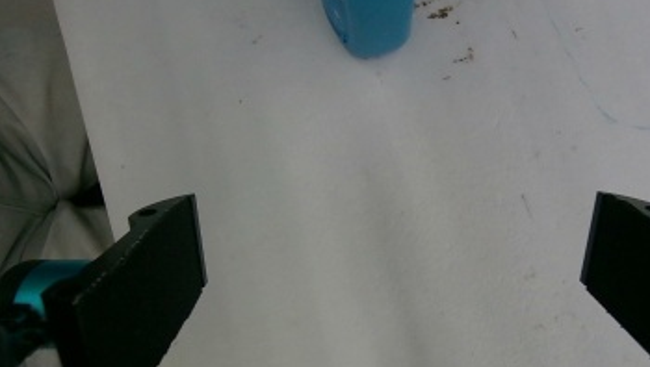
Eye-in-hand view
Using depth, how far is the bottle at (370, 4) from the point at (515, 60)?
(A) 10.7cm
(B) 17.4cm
(A)
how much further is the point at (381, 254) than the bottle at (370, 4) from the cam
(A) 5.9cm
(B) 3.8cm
(B)
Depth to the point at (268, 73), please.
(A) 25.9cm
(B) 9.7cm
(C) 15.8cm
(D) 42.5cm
(A)
